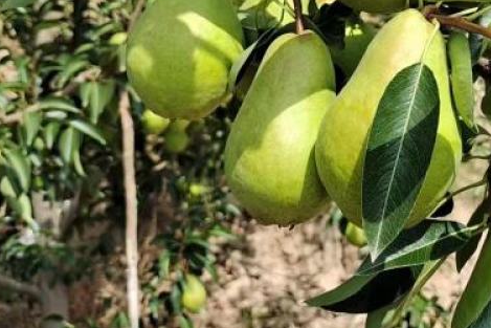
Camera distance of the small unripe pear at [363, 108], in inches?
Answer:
24.4
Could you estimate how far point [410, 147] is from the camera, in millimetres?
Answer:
580
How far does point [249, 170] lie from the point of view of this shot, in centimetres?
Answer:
66.2
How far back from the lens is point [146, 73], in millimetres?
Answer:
714
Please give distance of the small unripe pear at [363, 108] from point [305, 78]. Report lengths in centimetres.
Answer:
7.2
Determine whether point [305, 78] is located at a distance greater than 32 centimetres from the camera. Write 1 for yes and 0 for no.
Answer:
1
